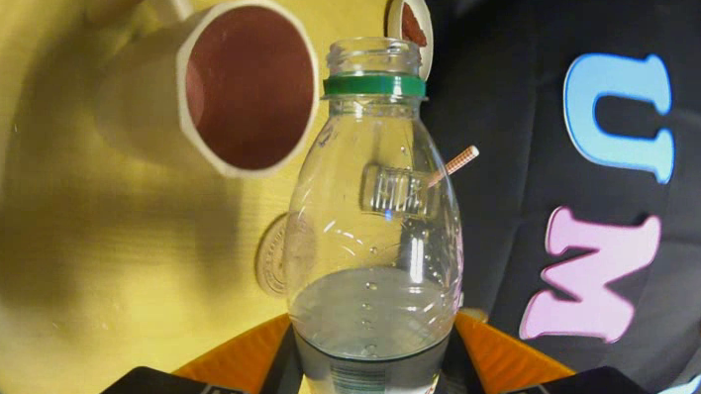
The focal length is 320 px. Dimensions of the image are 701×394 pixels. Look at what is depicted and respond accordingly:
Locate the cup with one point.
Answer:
(231, 87)

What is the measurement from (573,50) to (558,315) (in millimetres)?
686

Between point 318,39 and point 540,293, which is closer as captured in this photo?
point 318,39

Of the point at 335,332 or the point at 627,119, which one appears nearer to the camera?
the point at 335,332

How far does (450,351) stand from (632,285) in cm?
70.1

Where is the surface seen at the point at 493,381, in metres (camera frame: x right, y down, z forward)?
(0.043, 0.068, 0.079)

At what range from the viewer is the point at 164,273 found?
0.188 metres

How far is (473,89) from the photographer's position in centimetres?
64.5

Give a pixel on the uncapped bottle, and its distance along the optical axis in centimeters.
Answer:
[372,231], 9.0 centimeters

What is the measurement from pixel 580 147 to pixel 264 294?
0.649m

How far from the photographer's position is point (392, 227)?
8.9 cm

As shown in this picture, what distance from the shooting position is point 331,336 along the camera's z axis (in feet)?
0.320

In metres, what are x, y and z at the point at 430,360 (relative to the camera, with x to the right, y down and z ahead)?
(0.027, 0.069, 0.101)

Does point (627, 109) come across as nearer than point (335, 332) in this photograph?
No

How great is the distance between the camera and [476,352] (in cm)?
9.9

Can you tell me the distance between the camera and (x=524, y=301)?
1.960 ft

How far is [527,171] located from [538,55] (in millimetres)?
310

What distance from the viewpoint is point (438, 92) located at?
0.684 meters

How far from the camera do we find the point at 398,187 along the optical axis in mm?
89
